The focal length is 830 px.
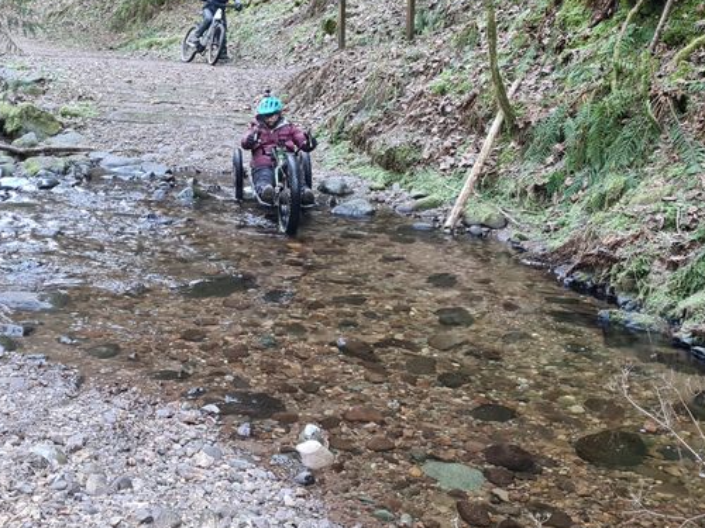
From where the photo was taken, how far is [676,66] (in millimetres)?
8855

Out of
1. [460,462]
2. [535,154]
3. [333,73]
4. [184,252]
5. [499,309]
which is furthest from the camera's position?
[333,73]

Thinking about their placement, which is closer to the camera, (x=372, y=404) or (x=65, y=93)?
(x=372, y=404)

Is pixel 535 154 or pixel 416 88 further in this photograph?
pixel 416 88

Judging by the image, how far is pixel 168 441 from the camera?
413cm

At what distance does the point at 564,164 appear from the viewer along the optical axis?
8.87m

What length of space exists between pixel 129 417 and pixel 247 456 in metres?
0.73

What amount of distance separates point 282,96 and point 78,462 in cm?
1246

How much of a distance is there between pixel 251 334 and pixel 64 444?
6.78ft

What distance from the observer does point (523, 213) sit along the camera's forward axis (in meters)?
8.97

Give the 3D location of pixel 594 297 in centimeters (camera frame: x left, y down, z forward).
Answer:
(-199, 28, 700)

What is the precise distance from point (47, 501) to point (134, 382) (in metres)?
1.53

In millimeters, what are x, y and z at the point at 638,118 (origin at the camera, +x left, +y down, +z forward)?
(-2846, -1457, 8468)

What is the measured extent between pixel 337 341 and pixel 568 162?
4162 millimetres

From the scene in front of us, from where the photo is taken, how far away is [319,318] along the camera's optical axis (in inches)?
247

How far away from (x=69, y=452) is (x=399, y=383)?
2100mm

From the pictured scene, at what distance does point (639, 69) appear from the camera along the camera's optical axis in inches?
347

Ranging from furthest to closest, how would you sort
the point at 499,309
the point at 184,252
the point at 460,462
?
the point at 184,252 > the point at 499,309 > the point at 460,462

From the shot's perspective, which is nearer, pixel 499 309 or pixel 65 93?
pixel 499 309

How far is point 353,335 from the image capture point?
5.95 metres

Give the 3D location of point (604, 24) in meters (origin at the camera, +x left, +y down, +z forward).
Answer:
(-3.05, -2.92, 10.24)

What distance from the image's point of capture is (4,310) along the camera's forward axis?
5.92 m

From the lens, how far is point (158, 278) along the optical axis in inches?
278
